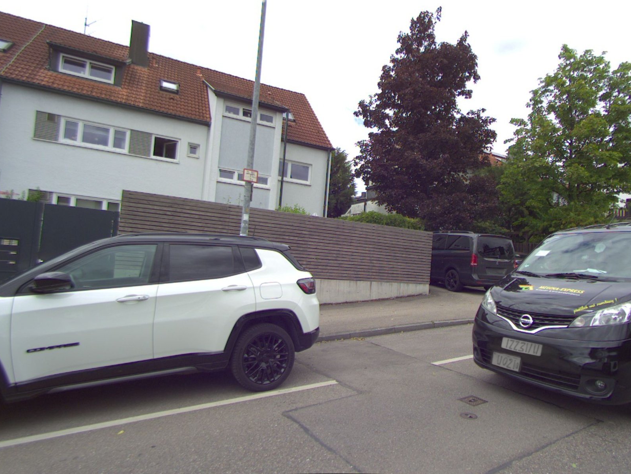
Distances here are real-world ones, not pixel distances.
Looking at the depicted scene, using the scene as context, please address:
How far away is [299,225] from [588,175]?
12.6 metres

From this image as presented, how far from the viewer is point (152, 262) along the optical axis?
3935 millimetres

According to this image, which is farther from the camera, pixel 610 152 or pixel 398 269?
pixel 610 152

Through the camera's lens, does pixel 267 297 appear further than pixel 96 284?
Yes

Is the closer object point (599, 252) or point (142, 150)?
point (599, 252)

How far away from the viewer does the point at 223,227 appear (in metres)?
8.91

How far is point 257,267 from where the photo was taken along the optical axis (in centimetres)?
436

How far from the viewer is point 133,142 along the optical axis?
52.3 ft

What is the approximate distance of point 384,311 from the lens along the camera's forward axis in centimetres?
855

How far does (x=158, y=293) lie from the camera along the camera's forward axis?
3.78m

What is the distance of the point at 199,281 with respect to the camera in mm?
4003

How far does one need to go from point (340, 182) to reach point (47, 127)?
2120cm

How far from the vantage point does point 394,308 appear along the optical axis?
29.3 feet

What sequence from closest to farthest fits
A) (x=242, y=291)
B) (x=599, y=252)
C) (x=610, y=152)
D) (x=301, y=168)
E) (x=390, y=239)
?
(x=242, y=291), (x=599, y=252), (x=390, y=239), (x=610, y=152), (x=301, y=168)

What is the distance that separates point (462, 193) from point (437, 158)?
1862 millimetres

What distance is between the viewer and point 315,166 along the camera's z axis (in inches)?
743

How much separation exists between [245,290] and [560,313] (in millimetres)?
3394

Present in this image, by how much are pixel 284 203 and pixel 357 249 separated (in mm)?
7319

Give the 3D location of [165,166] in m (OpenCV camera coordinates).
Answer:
(-6.10, -2.78, 16.33)

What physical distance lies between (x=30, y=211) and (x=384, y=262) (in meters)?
8.05

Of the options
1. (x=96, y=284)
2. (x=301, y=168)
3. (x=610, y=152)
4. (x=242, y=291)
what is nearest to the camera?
(x=96, y=284)

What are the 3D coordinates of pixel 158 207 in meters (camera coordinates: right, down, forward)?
(-3.25, -0.59, 8.31)

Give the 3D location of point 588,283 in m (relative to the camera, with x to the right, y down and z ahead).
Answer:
(2.98, 0.48, 4.05)
